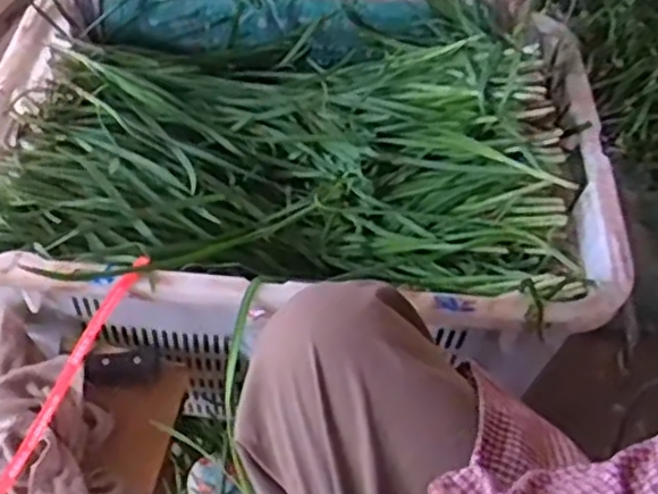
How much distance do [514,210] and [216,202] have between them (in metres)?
0.321

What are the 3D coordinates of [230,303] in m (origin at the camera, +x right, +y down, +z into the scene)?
(-0.092, 0.053, 0.701)

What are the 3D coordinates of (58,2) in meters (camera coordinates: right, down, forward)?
(-0.357, -0.322, 0.975)

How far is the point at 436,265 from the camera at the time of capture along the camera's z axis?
825mm

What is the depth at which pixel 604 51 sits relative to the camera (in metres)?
1.558

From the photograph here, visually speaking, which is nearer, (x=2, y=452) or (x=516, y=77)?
(x=2, y=452)

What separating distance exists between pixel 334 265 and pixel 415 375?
0.298m

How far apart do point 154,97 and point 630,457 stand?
674 millimetres

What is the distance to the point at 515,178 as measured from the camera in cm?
85.2

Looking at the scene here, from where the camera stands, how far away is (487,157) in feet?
2.828

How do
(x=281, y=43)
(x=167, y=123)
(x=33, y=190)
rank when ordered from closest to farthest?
(x=33, y=190), (x=167, y=123), (x=281, y=43)

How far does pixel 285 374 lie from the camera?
545 mm

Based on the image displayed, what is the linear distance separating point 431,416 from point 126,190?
0.441m

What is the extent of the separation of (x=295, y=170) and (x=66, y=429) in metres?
0.399

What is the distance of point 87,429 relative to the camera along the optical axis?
69.3cm

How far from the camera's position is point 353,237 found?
2.764 feet

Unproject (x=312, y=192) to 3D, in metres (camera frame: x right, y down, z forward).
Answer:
(-0.021, -0.063, 0.876)

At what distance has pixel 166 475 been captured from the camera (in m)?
0.932

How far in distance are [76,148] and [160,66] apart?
0.176 metres

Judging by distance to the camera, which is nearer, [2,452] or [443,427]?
[443,427]

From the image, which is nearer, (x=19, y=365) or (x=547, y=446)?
(x=547, y=446)

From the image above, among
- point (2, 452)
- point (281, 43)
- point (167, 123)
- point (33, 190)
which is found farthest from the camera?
point (281, 43)

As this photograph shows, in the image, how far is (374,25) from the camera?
103.1cm
